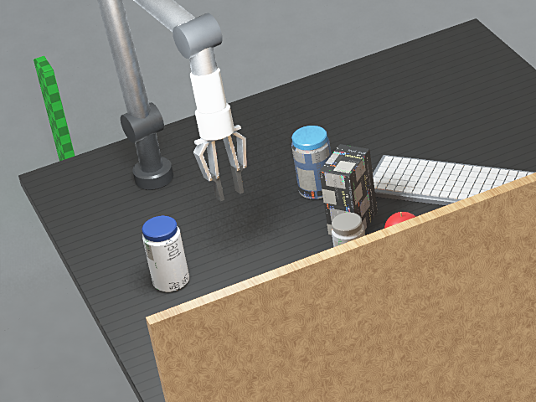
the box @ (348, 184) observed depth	320 cm
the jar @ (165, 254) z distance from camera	317 cm
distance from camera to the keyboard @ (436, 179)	338 cm
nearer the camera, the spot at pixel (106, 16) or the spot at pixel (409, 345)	The spot at pixel (409, 345)
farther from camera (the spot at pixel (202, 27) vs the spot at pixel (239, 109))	The spot at pixel (239, 109)
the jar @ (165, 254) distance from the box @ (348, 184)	38 cm
